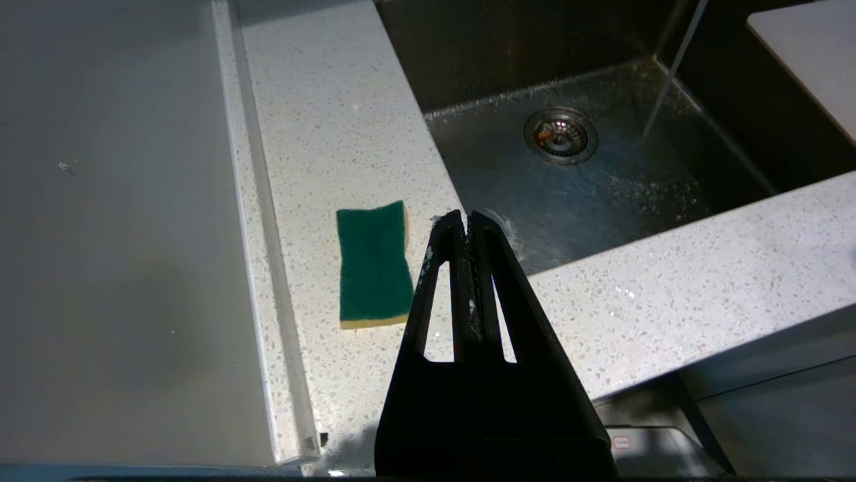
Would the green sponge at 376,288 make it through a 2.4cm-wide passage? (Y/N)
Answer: N
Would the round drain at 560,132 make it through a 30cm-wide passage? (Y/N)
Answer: Y
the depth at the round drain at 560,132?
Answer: It's about 71.0cm away.
